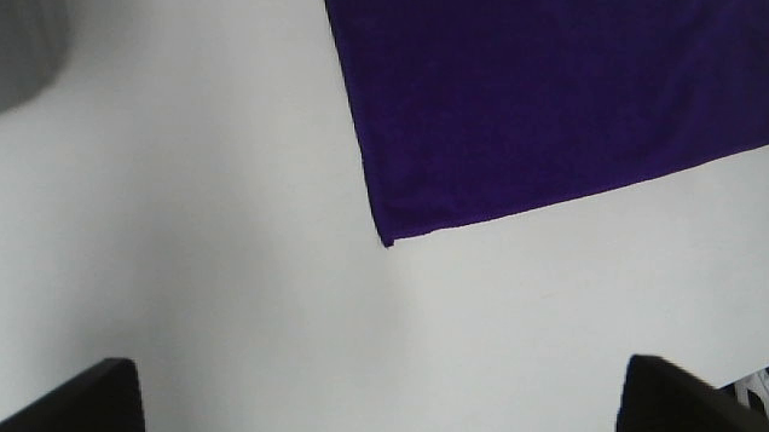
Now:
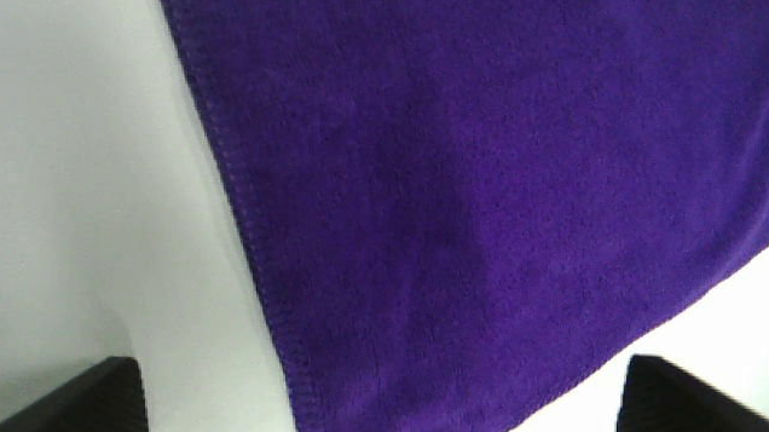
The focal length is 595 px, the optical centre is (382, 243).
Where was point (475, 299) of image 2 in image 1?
[463, 142]
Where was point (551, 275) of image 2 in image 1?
[511, 142]
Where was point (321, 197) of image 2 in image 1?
[383, 74]
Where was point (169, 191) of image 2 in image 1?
[320, 60]
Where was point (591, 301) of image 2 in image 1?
[539, 164]
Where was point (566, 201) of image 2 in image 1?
[520, 103]
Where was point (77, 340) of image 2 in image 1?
[281, 111]
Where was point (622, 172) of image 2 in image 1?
[559, 95]
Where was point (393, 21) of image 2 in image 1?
[421, 3]
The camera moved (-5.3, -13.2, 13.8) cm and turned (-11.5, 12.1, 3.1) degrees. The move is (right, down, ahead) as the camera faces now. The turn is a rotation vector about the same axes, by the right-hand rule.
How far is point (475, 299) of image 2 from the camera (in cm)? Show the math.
Same point in image 1: (463, 142)
Lens distortion: small
Without the rotation = (463, 142) rotated by (11.5, -12.1, -3.1) degrees = (328, 13)
Shift in y = 13 - 299 = -286 px
Pixels from centre = 13 - 243 = -230 px
Depth = (focal length * move down - pixels from centre * move ahead) / shift = (595 * (-13.2) - (-230) * 13.8) / (-286) = (-7854 - (-3174)) / (-286) = -4680 / (-286) = 16.4 cm
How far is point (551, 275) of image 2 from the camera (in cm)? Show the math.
Same point in image 1: (511, 142)
Lens distortion: small
Without the rotation = (511, 142) rotated by (11.5, -12.1, -3.1) degrees = (378, 13)
Shift in y = 13 - 275 = -262 px
Pixels from centre = 13 - 243 = -230 px
Depth = (focal length * move down - pixels from centre * move ahead) / shift = (595 * (-13.2) - (-230) * 13.8) / (-262) = (-7854 - (-3174)) / (-262) = -4680 / (-262) = 17.9 cm
